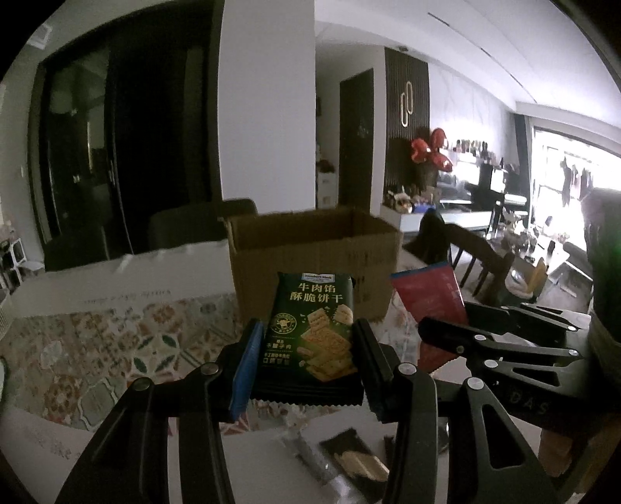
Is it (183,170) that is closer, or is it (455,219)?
(183,170)

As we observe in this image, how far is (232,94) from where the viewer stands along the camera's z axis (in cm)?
106.1

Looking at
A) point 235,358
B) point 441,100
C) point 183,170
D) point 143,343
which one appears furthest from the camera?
point 441,100

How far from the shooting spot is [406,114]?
210.1 centimetres

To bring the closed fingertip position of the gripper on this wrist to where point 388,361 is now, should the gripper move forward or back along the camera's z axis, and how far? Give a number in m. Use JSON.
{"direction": "back", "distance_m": 0.044}

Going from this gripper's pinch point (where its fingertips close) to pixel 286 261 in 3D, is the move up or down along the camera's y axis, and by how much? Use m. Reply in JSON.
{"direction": "up", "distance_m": 0.038}

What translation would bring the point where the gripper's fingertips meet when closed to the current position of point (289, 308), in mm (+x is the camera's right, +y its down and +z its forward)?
(-10, -10, 2)

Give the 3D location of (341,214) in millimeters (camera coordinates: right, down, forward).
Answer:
(61, -90, 425)

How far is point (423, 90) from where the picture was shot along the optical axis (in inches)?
80.23

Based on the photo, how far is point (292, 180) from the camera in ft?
4.698

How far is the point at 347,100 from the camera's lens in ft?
9.201

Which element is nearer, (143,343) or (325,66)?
(143,343)

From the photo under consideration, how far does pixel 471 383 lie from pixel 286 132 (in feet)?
4.874

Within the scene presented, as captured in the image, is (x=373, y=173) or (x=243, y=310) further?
(x=373, y=173)

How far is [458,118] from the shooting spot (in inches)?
91.91

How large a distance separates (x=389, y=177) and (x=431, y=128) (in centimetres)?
92.0

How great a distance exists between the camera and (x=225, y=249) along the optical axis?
0.629 meters

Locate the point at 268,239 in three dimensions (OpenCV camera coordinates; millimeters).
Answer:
(-67, -42, 401)

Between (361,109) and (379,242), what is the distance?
305.2 centimetres

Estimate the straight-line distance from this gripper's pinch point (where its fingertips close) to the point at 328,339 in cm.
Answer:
1.9

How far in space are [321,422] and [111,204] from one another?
1727 mm

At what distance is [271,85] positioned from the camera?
1106 millimetres

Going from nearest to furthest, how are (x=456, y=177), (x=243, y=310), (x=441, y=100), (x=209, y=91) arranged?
(x=243, y=310)
(x=209, y=91)
(x=441, y=100)
(x=456, y=177)

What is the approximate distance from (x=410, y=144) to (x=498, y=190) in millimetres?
1862

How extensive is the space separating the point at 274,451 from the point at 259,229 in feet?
1.062

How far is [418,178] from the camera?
2.496 metres

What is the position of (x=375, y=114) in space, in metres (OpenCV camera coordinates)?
(0.782, -1.723, 2.290)
